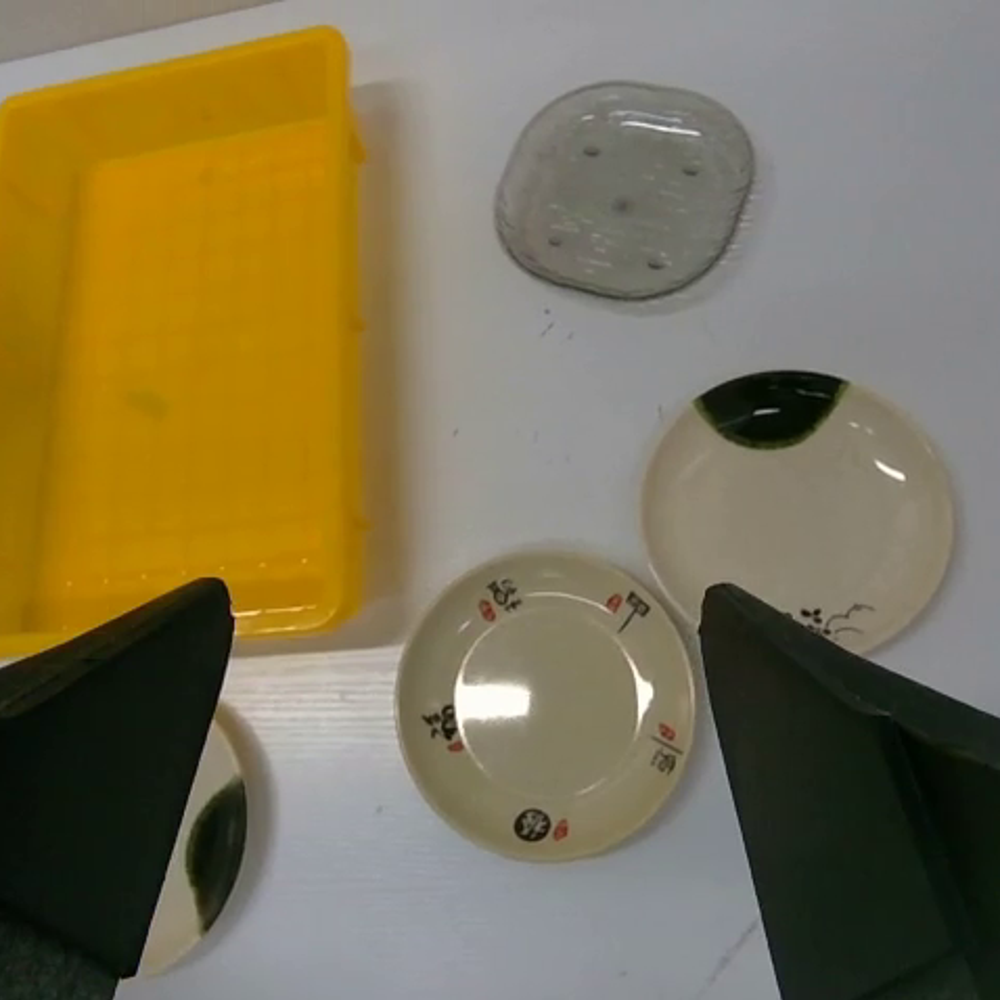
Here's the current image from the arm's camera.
For the cream plate at <547, 678>, the width is 15 centimetres.
The z-distance from the camera to the yellow bin is 52 centimetres.
From the viewpoint of this photo, the cream plate at <547, 678> is 43 centimetres away.
